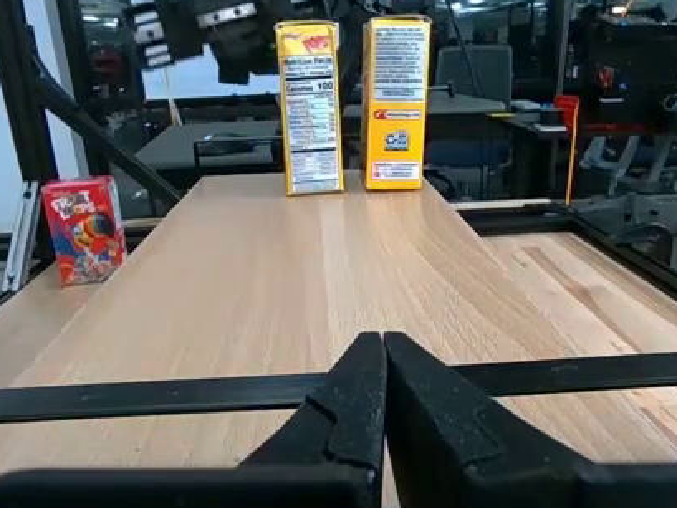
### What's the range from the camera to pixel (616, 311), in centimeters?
Around 52.9 centimeters

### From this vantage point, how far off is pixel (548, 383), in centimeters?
Around 13.4 centimeters

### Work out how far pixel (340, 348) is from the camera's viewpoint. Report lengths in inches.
Around 8.0 inches

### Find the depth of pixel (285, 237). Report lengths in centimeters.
Around 32.6 centimeters

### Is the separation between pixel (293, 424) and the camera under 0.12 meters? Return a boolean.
True

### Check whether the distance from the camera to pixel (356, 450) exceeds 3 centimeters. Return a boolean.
True

